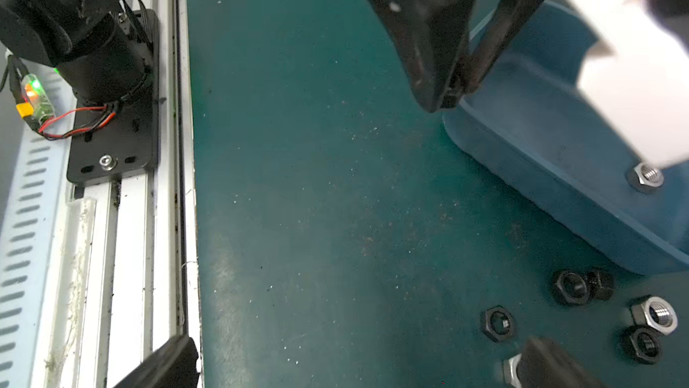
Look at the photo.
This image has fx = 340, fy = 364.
Prompt: Give the along-axis distance from the fingertip plane to the silver nut at (653, 313). Tell me briefly.
Response: Roughly 0.126 metres ahead of the tips.

Prompt: Give the along-axis distance from the fingertip plane to the blue-grey storage box at (525, 126). Tell me briefly.
Response: Roughly 0.265 metres ahead of the tips.

Prompt: Give the along-axis distance from the fingertip plane to the black nut at (569, 286). Tell me briefly.
Response: Roughly 0.139 metres ahead of the tips.

Prompt: Which way must you shift to be aligned with the blue-grey storage box at (525, 126): left or right? Tell me briefly.
Response: I'd say right.

Prompt: In this picture, the silver nut at (653, 313) is left of the gripper or right? Tell me briefly.
Response: Hmm, right.

Prompt: How big is the sideways gap from the hand to the black nut at (569, 286), and which way? Tell me briefly.
Response: From here, 0.171 metres right.

